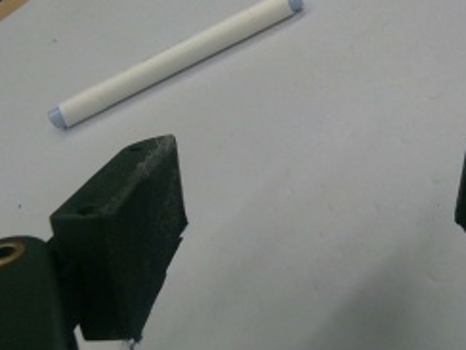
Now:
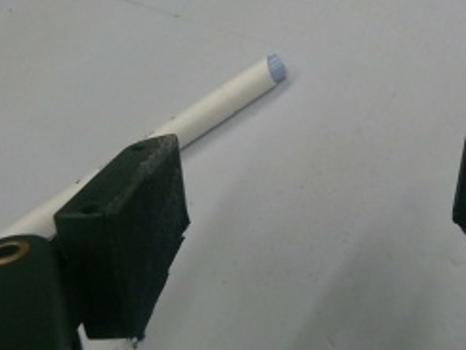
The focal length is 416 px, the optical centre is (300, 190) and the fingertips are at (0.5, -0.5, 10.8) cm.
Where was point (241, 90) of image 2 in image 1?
[264, 13]
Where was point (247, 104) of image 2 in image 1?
[267, 27]
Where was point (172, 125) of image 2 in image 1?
[201, 35]
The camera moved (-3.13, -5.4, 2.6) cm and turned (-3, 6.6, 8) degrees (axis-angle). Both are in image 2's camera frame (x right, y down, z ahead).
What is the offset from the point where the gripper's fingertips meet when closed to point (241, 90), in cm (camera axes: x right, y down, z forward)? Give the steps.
In image 1: (264, 13)
Lens distortion: small
Without the rotation = (264, 13) rotated by (3, -6.6, -8) degrees = (187, -7)
Disparity in y = -7 - 90 = -97 px
Pixels from centre = -7 - 190 = -197 px
Depth = (focal length × move down - pixels from centre × move ahead) / disparity = (416 × (-5.4) - (-197) × 2.6) / (-97) = (-2246.4 - (-512.2)) / (-97) = -1734.2 / (-97) = 17.9 cm
Right of the camera = (x - centre x) × depth / focal length = (241 - 300) × 17.9 / 416 = -2.5 cm
Down from the camera = (y - centre y) × depth / focal length = (90 - 190) × 17.9 / 416 = -4.3 cm
From the fingertips = (right, down, depth) - fingertips = (-2.5, -4.3, 17.9) - (0.5, -0.5, 10.8) = (-3.0, -3.8, 7.1) cm
Is that point where the fingertips would close? no
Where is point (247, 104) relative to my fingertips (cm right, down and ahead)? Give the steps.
In image 1: (267, 27)
Lens distortion: small
Without the rotation = (267, 27) rotated by (3, -6.6, -8) degrees = (192, 8)
Disparity in y = 8 - 104 = -96 px
Pixels from centre = 8 - 190 = -182 px
Depth = (focal length × move down - pixels from centre × move ahead) / disparity = (416 × (-5.4) - (-182) × 2.6) / (-96) = (-2246.4 - (-473.2)) / (-96) = -1773.2 / (-96) = 18.5 cm
Right of the camera = (x - centre x) × depth / focal length = (247 - 300) × 18.5 / 416 = -2.4 cm
Down from the camera = (y - centre y) × depth / focal length = (104 - 190) × 18.5 / 416 = -3.8 cm
From the fingertips = (right, down, depth) - fingertips = (-2.4, -3.8, 18.5) - (0.5, -0.5, 10.8) = (-2.9, -3.3, 7.7) cm
Is that point where the fingertips would close? no
